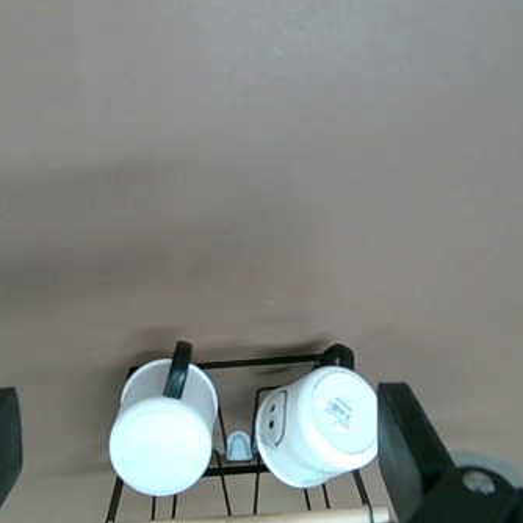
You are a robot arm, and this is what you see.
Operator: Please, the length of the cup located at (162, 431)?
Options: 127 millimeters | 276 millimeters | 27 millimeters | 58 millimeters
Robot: 127 millimeters
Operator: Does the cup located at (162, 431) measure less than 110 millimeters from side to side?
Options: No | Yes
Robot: Yes
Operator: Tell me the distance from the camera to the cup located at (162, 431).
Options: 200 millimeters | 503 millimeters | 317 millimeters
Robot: 503 millimeters
